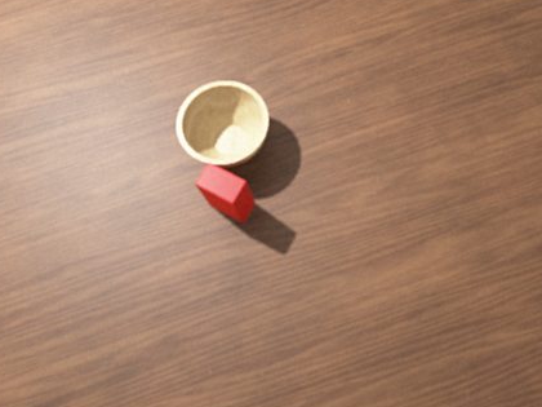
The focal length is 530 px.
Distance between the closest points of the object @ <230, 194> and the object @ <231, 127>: 0.5 centimeters
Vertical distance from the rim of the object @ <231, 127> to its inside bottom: 3.9 centimeters
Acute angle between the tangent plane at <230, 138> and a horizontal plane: 0 deg
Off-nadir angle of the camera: 18 deg
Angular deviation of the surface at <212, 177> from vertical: 90 deg
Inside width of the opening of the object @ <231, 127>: 7.2 centimeters
